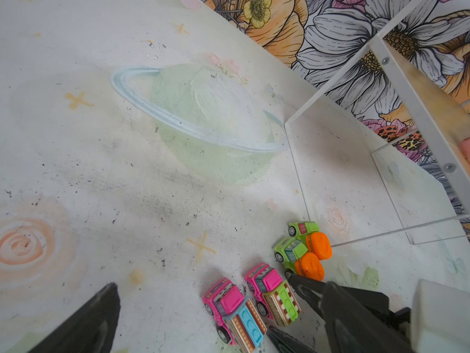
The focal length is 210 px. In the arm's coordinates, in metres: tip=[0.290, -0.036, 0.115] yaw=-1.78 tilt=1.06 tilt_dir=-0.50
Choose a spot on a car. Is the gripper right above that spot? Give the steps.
Car: pixel (240, 325)
Where the gripper would land: (163, 302)
Offset right in the picture ≈ 0.055 m
Offset up in the picture ≈ -0.015 m
Picture right, in the arm's axes = (cos(yaw), sin(yaw)) = (cos(-1.78), sin(-1.78)) = (-0.208, -0.978)
Picture up, in the arm's axes = (-sin(yaw), cos(yaw)) = (0.978, -0.208)
Move = offset right × picture right + offset up × picture up = 0.055 × (-0.208, -0.978) + (-0.015) × (0.978, -0.208) = (-0.026, -0.051) m
Goal = tip + move = (0.290, -0.036) + (-0.026, -0.051) = (0.264, -0.087) m
Distance to move = √((-0.026)² + (-0.051)²) = 0.057 m
Lined up (within 0.02 m)? 0.057 ≥ 0.02, so no
